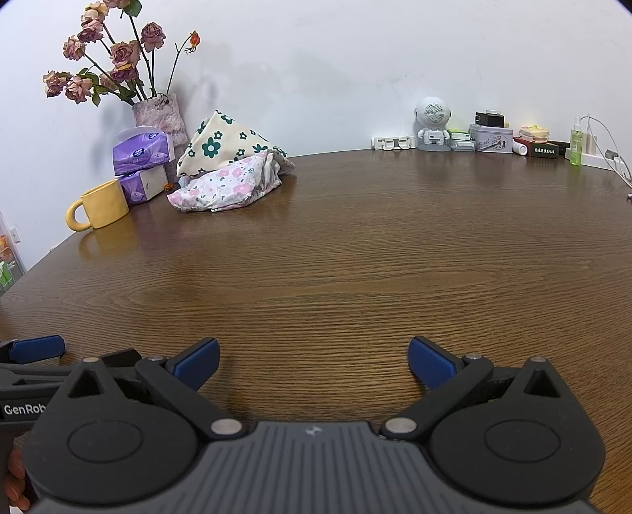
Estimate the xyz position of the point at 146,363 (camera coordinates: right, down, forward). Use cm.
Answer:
(-5.3, 3.2, 7.8)

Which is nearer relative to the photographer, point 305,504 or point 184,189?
point 305,504

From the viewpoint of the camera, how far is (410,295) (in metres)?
0.207

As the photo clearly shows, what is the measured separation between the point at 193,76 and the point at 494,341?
0.856m

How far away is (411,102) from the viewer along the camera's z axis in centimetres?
64.9

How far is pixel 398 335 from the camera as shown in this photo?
177mm

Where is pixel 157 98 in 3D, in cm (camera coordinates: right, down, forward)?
(-38.6, -39.4, 58.6)

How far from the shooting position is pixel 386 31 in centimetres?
56.3

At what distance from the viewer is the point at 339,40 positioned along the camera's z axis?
1.933ft

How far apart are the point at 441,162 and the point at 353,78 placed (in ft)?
1.029

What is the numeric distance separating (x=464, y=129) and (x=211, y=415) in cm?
81.5

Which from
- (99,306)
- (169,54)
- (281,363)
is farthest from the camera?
(169,54)

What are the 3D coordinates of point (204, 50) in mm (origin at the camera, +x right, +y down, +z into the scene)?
(-293, -550, 616)

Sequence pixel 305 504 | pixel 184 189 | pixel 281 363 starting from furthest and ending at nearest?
pixel 184 189
pixel 281 363
pixel 305 504

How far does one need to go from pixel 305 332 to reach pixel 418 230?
0.168m

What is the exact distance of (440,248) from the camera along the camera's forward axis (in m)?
0.255

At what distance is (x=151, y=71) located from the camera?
540 millimetres

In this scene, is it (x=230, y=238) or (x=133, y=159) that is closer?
(x=230, y=238)

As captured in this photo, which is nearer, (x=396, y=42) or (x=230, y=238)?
(x=230, y=238)

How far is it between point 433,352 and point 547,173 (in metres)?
0.560

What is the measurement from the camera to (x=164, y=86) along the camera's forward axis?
666mm

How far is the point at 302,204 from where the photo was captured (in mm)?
396

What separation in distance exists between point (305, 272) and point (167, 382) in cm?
18.6
